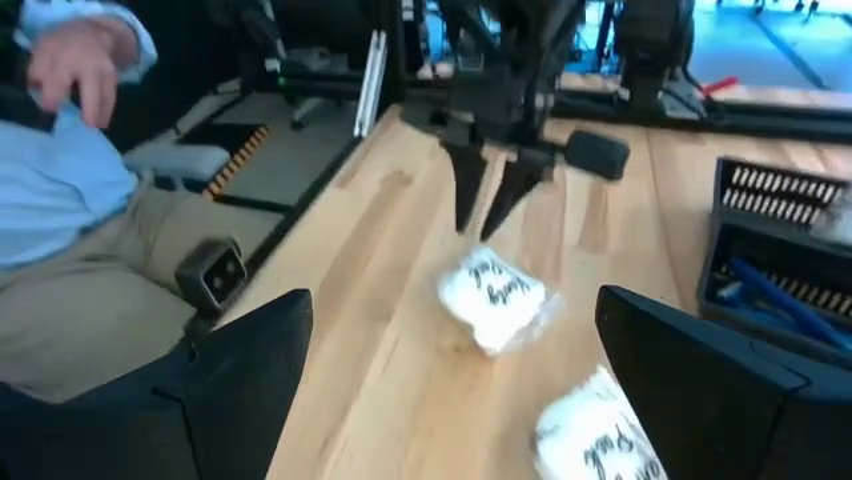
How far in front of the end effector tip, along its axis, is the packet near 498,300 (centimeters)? 21 cm.
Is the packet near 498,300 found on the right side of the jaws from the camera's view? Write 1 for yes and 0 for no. 1
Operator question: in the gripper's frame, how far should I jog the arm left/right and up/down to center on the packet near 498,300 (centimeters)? Right 5 cm; down 11 cm.
